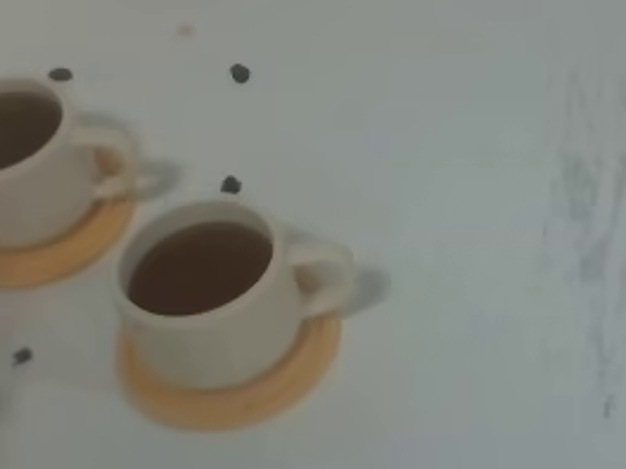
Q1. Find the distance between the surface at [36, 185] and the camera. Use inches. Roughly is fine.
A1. About 19 in

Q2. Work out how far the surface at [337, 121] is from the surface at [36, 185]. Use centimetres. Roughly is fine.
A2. About 12 cm

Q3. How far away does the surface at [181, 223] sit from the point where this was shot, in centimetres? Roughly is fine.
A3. About 46 cm

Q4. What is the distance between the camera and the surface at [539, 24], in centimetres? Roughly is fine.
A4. About 56 cm

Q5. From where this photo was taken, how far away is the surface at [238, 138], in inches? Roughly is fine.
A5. About 21 in

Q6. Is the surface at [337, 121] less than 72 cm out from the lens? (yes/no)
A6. Yes

